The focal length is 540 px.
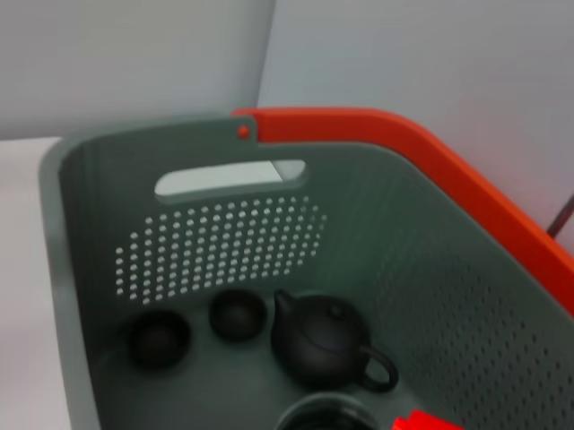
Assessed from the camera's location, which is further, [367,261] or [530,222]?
[367,261]

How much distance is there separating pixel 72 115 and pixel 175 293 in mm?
285

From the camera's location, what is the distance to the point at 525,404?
35.9cm

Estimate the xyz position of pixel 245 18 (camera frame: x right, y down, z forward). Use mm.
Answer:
(-52, -223, 608)

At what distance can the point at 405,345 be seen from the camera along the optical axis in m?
0.457

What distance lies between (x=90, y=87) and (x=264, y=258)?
11.58 inches

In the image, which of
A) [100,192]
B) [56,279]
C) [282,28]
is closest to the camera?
[56,279]

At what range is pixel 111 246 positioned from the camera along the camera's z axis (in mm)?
376

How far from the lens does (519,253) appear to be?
34.8 centimetres

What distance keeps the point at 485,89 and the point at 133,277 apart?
0.981 ft

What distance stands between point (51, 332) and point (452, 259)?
306 millimetres

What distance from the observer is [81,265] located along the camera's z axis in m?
0.347

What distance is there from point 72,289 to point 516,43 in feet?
1.075

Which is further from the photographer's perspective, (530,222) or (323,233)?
(323,233)

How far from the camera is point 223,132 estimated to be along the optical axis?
36.0cm

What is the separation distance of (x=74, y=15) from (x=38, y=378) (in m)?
0.347

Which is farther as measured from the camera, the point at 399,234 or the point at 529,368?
the point at 399,234

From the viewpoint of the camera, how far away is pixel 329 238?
481mm

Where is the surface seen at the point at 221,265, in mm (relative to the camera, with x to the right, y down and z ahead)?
(-58, 39, 446)

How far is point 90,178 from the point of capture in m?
0.322

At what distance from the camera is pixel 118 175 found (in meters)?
0.337

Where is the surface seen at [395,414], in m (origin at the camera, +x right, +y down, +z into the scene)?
(0.082, 0.156, 0.437)

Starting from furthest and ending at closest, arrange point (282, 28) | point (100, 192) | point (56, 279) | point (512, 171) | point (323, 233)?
1. point (282, 28)
2. point (323, 233)
3. point (512, 171)
4. point (100, 192)
5. point (56, 279)
